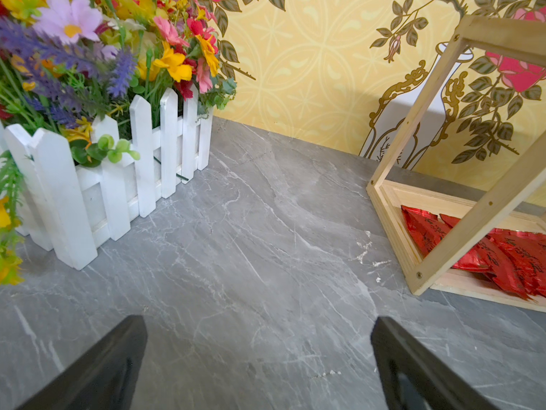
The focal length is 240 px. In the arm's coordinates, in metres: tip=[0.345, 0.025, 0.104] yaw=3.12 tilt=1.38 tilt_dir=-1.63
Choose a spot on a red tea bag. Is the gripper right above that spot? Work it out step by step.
Red tea bag: pixel (504, 277)
Spot straight below the gripper: (221, 408)
Gap right in the picture ≈ 0.281 m
Gap up in the picture ≈ 0.104 m
Picture right, in the arm's axes = (cos(yaw), sin(yaw)) = (cos(3.12), sin(3.12)) = (-1.000, 0.022)
Picture up, in the arm's axes = (-sin(yaw), cos(yaw)) = (-0.022, -1.000)
Move = gap right × picture right + gap up × picture up = 0.281 × (-1.000, 0.022) + 0.104 × (-0.022, -1.000) = (-0.283, -0.098) m
Goal = tip + move = (0.345, 0.025) + (-0.283, -0.098) = (0.062, -0.073) m
Distance to move = √((-0.283)² + (-0.098)²) = 0.299 m
Lined up (within 0.02 m)? 0.299 ≥ 0.02, so no
